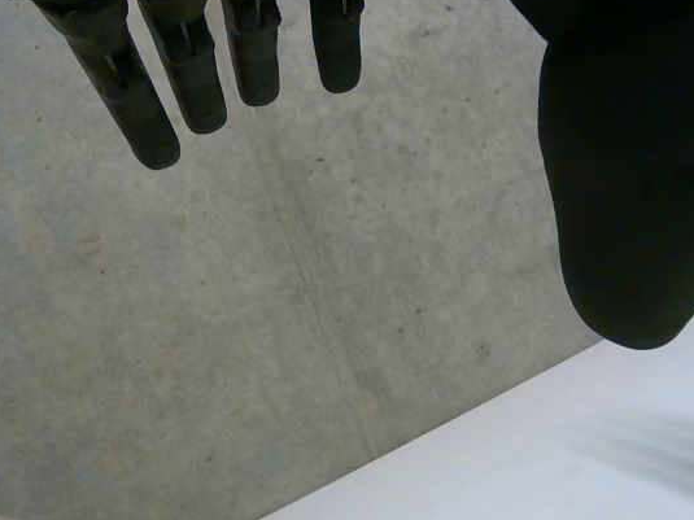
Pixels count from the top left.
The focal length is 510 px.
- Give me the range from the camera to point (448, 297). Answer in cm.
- ~77.0cm.
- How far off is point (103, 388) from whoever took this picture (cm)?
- ~63.1cm.
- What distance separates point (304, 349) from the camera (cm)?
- ~70.5cm.
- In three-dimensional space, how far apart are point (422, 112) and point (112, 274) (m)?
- ~0.500m.
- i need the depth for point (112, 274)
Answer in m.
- ~0.644m.
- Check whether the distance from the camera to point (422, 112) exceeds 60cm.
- Yep.
